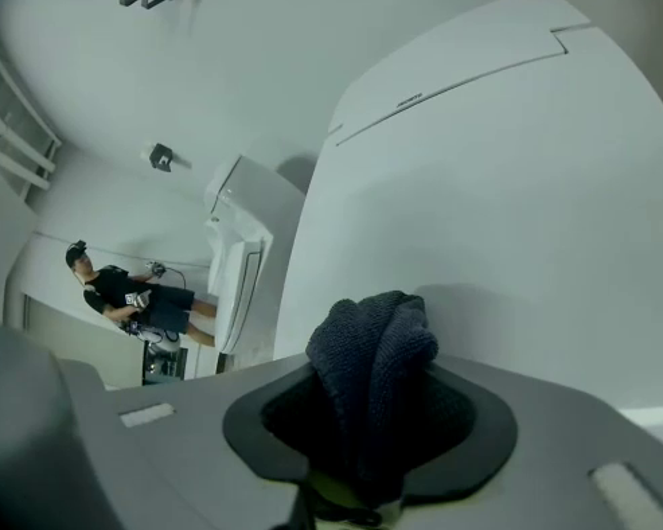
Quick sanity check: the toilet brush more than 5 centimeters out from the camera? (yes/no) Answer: I can't tell, because I don't see any toilet brush.
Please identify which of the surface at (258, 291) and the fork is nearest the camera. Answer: I don't see the fork anywhere in the frame.
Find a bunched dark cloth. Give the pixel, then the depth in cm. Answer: (371, 349), 8.7 centimeters
